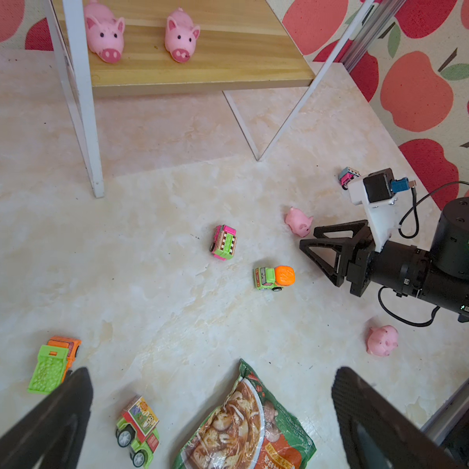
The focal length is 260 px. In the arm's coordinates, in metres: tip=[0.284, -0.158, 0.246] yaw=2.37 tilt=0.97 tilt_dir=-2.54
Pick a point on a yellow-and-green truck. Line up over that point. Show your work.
Yellow-and-green truck: at (139, 430)
Where the gripper would land: (151, 376)
Gap right in the image ≈ -0.010 m
Gap up in the image ≈ -0.043 m
Image right, in the arm's axes = (cos(yaw), sin(yaw)) = (cos(2.37), sin(2.37)) = (-0.717, 0.697)
Image up, in the arm's axes = (-sin(yaw), cos(yaw)) = (-0.697, -0.717)
Move = gap right * image right + gap up * image up = -0.010 * (-0.717, 0.697) + (-0.043) * (-0.697, -0.717) = (0.037, 0.024) m
Goal = tip + move = (0.284, -0.158) + (0.037, 0.024) = (0.321, -0.134) m
Length of the move = sqrt(0.037^2 + 0.024^2) = 0.044 m
Lined up before the move (within 0.02 m)? 0.044 >= 0.02, so no
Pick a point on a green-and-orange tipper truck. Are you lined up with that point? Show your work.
Green-and-orange tipper truck: at (54, 362)
Where the gripper would land: (151, 376)
Gap right in the image ≈ -0.095 m
Gap up in the image ≈ 0.012 m
Image right, in the arm's axes = (cos(yaw), sin(yaw)) = (cos(2.37), sin(2.37)) = (-0.717, 0.697)
Image up, in the arm's axes = (-sin(yaw), cos(yaw)) = (-0.697, -0.717)
Move = gap right * image right + gap up * image up = -0.095 * (-0.717, 0.697) + 0.012 * (-0.697, -0.717) = (0.060, -0.075) m
Goal = tip + move = (0.284, -0.158) + (0.060, -0.075) = (0.344, -0.233) m
Length of the move = sqrt(0.060^2 + (-0.075)^2) = 0.096 m
Lined up (within 0.02 m)? 0.096 >= 0.02, so no
